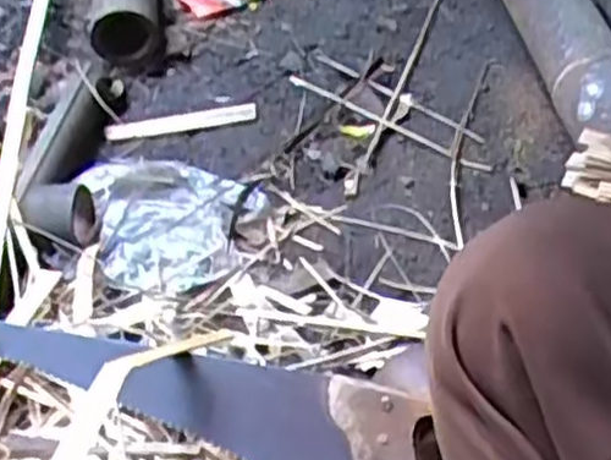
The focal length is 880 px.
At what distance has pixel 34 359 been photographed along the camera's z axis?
2.539ft

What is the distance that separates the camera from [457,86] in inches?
42.26

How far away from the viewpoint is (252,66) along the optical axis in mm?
1143

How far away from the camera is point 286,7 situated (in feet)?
4.132

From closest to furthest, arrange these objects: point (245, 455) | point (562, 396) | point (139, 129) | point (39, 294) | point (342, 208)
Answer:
point (562, 396) → point (245, 455) → point (39, 294) → point (342, 208) → point (139, 129)

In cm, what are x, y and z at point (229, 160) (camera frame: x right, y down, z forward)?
(-8.6, -7.9, 101.5)

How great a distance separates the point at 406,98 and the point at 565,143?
8.33 inches

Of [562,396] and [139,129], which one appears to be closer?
[562,396]

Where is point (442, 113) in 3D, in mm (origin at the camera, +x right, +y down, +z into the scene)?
(168, -142, 1063)

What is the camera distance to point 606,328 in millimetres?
332

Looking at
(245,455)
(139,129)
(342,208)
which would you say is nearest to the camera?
(245,455)

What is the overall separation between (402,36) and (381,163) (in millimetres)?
271

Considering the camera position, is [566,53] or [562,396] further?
[566,53]

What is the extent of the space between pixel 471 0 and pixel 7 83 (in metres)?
0.624

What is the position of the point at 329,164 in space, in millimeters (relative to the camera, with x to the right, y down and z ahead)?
(28, -75, 1012)

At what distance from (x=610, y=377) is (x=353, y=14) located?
97.2 centimetres

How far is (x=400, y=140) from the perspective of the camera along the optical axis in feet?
3.393

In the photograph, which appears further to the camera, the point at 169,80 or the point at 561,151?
the point at 169,80

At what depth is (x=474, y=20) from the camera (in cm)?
116.9

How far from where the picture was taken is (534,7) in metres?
0.943

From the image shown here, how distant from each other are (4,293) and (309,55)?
1.662 ft

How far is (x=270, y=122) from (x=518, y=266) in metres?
0.730

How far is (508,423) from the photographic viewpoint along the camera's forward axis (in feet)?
1.163
